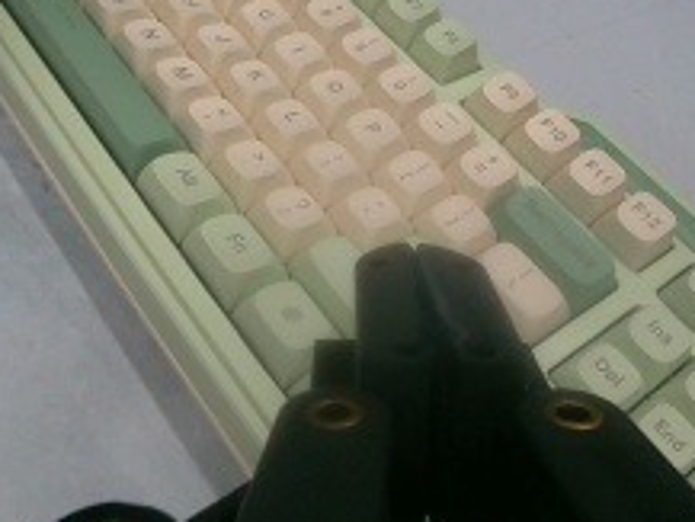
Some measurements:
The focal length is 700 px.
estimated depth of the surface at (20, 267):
7.3 in.
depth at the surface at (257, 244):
6.7 in.
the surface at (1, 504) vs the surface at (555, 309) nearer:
The surface at (1, 504).
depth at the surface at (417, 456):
3.2 in.
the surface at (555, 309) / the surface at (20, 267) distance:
5.5 in.
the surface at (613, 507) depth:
2.3 in.
